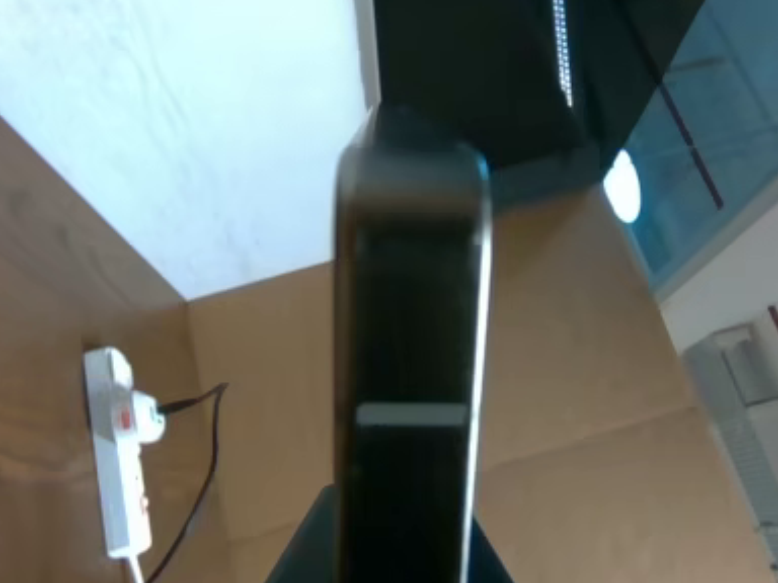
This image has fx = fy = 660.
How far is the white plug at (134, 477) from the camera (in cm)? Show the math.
Physical size: about 20.2 cm
Opposite edges: (118, 350), (143, 549)
Size in pixels = sqrt((143 - 118)^2 + (549 - 350)^2) = 201 px
Distance from the camera = focal length * physical size / size in pixels = 660 * 20.2 / 201 = 66.3 cm
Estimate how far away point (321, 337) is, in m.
1.138
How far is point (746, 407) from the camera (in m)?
3.282
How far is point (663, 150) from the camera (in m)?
3.102
